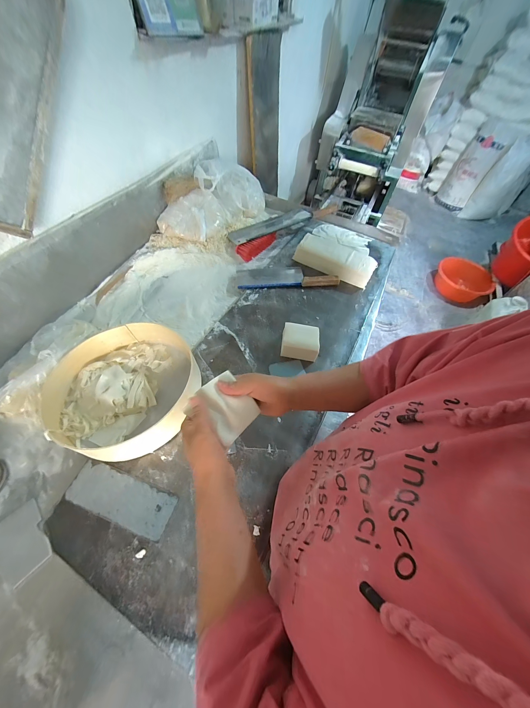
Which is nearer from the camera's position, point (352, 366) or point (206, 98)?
point (352, 366)

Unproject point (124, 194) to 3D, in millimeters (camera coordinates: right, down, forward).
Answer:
(-380, -430, 665)

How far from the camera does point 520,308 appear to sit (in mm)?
1315

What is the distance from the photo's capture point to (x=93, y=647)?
1.189 feet

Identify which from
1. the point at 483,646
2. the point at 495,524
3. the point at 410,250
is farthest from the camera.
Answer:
the point at 410,250

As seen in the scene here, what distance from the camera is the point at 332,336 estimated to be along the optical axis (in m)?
0.675

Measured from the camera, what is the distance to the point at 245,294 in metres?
0.740

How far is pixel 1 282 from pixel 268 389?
2.038 ft

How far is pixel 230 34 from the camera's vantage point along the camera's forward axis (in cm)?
74.0

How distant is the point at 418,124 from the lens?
166.4cm

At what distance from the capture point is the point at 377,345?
156.5 centimetres

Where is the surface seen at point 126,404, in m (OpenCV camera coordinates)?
(-0.290, 0.105, 0.517)

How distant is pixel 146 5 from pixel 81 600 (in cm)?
119.2

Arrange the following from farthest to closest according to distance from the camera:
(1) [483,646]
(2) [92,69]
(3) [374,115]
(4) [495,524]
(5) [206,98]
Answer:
(3) [374,115] → (5) [206,98] → (2) [92,69] → (4) [495,524] → (1) [483,646]

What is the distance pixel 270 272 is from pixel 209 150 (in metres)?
0.541

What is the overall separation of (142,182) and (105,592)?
0.941 metres

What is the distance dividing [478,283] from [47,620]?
247.7 cm

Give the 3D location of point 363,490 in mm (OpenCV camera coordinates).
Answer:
(84, 116, 213)

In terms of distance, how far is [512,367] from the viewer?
19.9 cm

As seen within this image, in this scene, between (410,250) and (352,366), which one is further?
(410,250)

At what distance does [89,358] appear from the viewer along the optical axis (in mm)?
585

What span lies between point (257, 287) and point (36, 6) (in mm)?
609

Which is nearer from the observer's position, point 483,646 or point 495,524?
point 483,646
